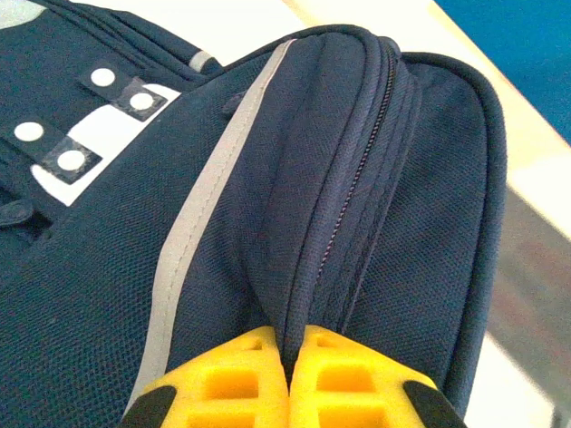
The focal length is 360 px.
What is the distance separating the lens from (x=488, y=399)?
1.275 ft

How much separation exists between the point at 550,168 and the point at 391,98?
517 millimetres

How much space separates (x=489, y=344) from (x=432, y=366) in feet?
1.364

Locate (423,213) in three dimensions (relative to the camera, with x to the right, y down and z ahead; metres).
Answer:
(0.042, 0.000, 0.108)

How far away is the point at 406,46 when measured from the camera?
51.0cm

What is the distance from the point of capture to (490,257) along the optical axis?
0.095 meters

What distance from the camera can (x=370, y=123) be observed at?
9.8cm

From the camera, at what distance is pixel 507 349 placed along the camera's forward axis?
43.6cm

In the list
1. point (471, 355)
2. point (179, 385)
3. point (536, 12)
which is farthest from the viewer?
point (536, 12)

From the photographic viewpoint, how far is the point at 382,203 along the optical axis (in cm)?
10.3

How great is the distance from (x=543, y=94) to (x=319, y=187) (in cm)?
50.6

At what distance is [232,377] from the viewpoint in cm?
7.2

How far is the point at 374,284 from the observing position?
0.101 metres

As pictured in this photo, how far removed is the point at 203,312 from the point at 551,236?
2.009 ft

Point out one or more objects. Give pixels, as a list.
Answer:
- student bag [130, 295]

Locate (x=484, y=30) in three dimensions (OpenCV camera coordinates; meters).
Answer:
(0.254, -0.234, 0.450)

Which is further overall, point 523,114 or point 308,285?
point 523,114

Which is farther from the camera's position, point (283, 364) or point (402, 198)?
point (402, 198)
